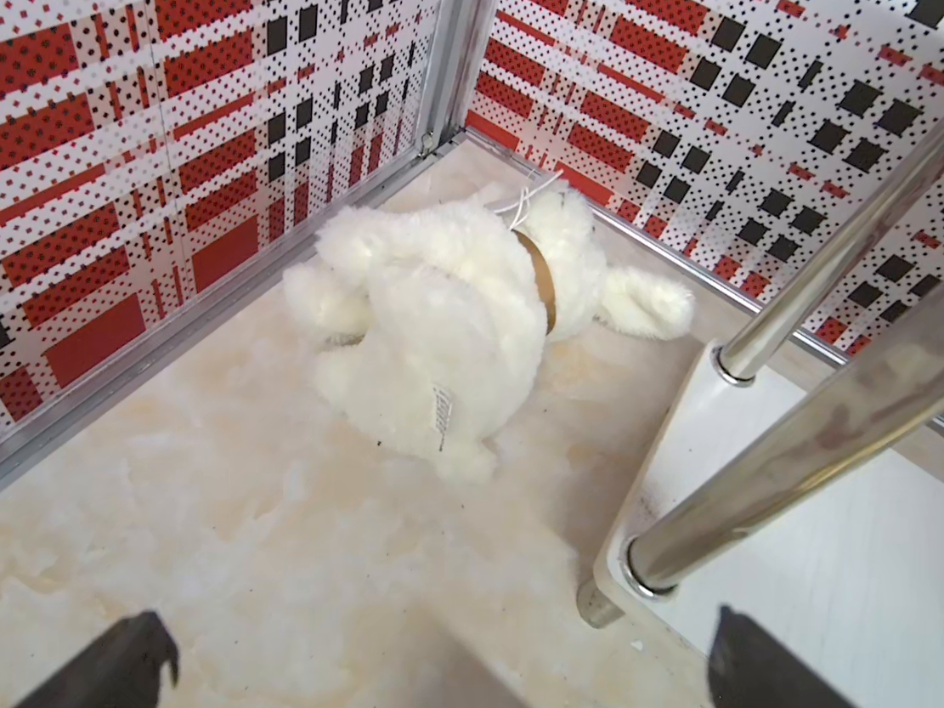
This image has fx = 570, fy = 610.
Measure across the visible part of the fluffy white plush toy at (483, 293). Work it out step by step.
Real size ≈ 21.1 cm
Edge pixels: (331, 405), (592, 214)
Apparent size = sqrt((592 - 331)^2 + (405 - 214)^2) = 323 px
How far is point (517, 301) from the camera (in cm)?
34.2
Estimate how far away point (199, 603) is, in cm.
29.6
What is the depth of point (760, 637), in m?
0.084
